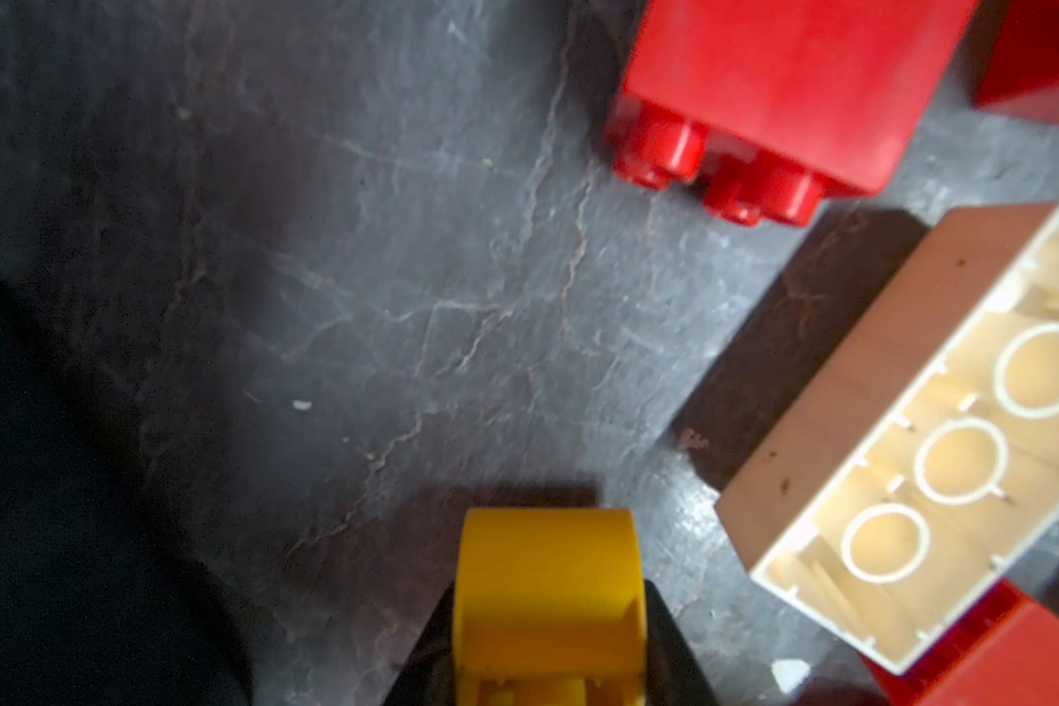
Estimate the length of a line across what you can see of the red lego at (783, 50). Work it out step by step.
Actual size ≈ 3.2 cm
Edge pixels: (649, 3), (927, 102)
Apparent size = √((927 - 649)² + (102 - 3)²) = 295 px
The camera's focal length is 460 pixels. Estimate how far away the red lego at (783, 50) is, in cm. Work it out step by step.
Depth = focal length × actual size / apparent size = 460 × 3.2 / 295 = 5.0 cm
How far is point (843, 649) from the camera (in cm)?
10.3
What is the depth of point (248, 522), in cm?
10.2
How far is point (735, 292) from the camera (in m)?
0.086
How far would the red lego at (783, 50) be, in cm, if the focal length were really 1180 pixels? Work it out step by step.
Depth = focal length × actual size / apparent size = 1180 × 3.2 / 295 = 12.8 cm
